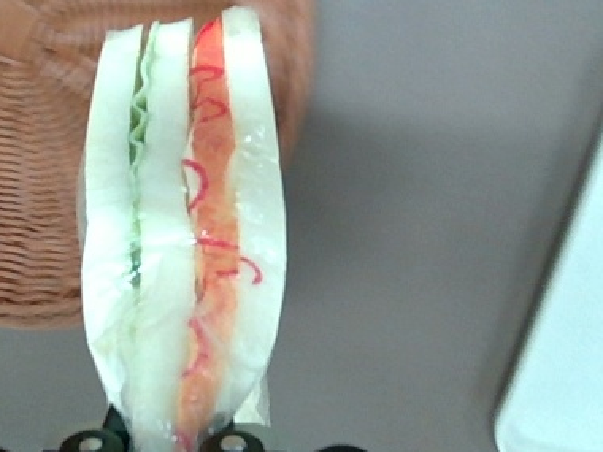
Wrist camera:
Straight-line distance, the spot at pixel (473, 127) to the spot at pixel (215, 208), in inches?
8.7 in
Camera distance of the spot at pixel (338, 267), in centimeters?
35.1 cm
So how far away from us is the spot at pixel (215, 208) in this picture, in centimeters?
13.5 cm
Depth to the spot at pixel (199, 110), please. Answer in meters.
0.148 m
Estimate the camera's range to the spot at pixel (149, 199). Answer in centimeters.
13.5 cm
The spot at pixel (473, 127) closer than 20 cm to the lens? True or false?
false
